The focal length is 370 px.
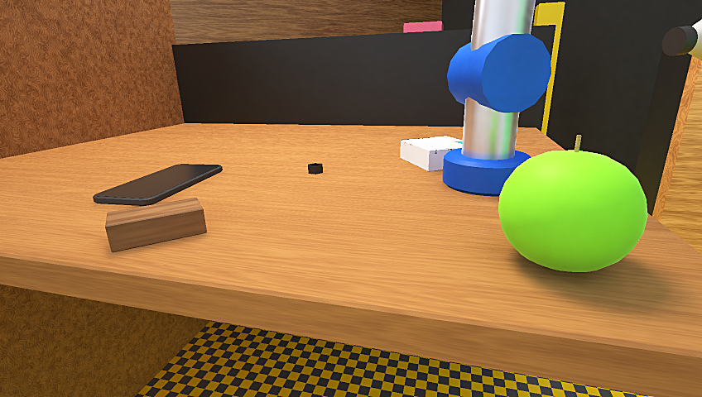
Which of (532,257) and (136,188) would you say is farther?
(136,188)

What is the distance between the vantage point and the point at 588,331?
0.186 meters

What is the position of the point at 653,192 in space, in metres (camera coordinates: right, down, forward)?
(1.565, -0.032, 1.931)

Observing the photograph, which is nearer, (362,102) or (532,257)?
(532,257)

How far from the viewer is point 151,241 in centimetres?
29.4

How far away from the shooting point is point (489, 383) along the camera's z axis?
3.197 ft

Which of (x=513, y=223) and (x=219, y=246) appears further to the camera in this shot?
(x=219, y=246)

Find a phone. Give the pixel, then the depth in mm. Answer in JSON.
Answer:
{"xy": [157, 185], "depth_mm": 426}

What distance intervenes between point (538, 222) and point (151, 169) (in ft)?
1.678

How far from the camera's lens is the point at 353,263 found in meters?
0.258

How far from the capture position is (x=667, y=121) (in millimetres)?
1845

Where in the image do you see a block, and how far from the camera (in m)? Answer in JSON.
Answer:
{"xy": [154, 224], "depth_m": 0.292}

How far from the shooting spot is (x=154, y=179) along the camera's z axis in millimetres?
451

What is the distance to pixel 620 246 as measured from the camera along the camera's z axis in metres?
0.207

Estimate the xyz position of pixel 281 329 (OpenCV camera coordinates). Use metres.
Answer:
(-0.044, 0.082, 0.233)

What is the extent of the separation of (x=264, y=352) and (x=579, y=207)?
42.32 inches

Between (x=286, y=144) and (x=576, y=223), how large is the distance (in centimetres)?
57.1

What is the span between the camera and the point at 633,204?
0.203 metres

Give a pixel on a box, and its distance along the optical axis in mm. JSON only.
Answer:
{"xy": [428, 151], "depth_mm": 482}
